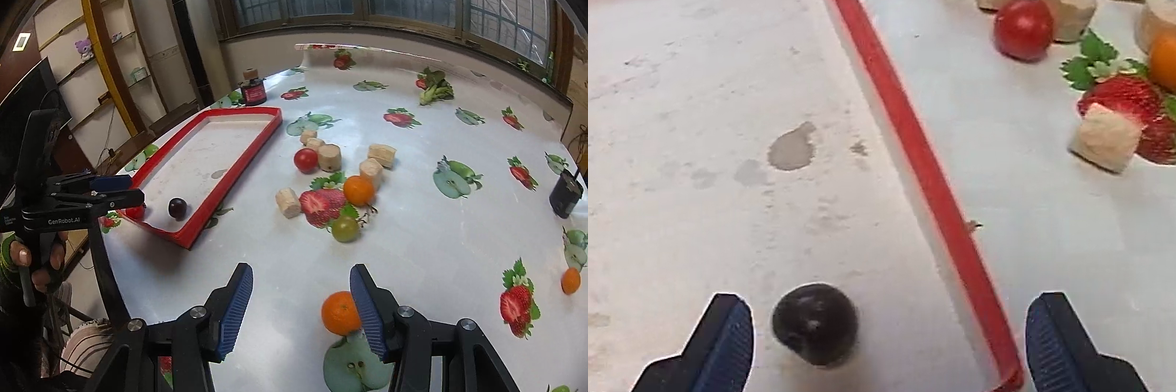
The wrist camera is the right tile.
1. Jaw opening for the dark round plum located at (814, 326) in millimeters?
31 millimetres
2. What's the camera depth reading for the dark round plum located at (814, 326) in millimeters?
183 millimetres
